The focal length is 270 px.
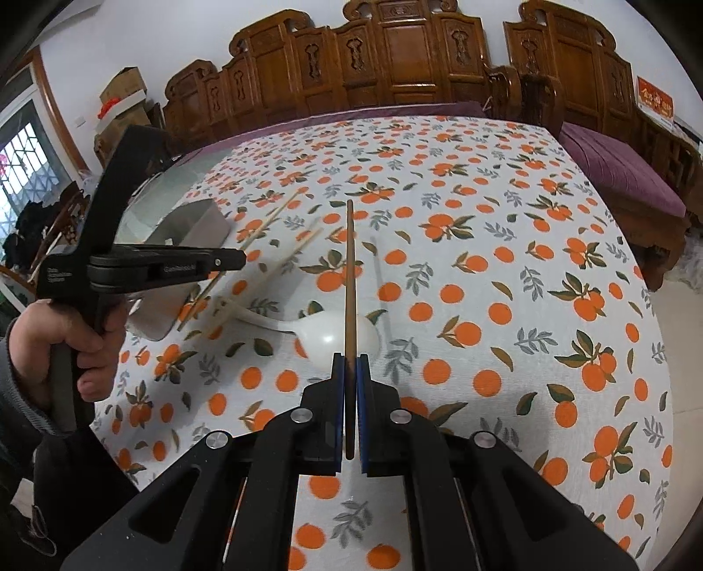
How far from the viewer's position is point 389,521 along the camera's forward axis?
12.6cm

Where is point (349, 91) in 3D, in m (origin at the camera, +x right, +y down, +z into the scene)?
(0.000, -0.973, 1.013)

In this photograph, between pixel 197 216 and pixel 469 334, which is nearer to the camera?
pixel 469 334

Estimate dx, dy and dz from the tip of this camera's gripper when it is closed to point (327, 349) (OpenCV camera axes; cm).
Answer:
(-1.8, 0.4, 7.2)

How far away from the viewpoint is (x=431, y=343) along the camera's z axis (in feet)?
0.650

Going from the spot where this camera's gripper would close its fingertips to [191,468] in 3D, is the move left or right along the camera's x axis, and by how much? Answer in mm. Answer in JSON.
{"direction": "left", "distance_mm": 43}

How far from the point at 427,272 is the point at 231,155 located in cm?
68.5

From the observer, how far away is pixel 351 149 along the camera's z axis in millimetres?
451

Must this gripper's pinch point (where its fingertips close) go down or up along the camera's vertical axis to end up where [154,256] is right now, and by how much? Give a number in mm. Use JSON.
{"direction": "up", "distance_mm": 58}

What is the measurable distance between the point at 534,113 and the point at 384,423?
36.69 inches

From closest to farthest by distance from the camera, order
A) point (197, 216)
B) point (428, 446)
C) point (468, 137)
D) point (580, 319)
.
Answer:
point (428, 446) < point (580, 319) < point (197, 216) < point (468, 137)

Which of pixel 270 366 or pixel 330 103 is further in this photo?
pixel 330 103

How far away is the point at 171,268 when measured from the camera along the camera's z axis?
13.2 cm

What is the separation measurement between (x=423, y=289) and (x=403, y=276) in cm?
2.4

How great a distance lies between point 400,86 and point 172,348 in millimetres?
1282

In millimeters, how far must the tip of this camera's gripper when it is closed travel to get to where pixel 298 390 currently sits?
88

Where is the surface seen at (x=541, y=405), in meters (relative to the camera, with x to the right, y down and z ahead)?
(0.136, 0.077, 0.146)

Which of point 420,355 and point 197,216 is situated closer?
point 420,355

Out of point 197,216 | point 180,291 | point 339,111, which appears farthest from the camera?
point 339,111

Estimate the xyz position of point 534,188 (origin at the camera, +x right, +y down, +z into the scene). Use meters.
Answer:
(0.253, -0.149, 0.287)

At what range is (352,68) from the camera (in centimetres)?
93.4

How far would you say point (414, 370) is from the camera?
18.9cm

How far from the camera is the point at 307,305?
0.247 metres

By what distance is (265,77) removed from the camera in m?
1.058

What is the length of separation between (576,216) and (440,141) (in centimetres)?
27.6

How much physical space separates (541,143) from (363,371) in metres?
0.572

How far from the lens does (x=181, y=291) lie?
28.6cm
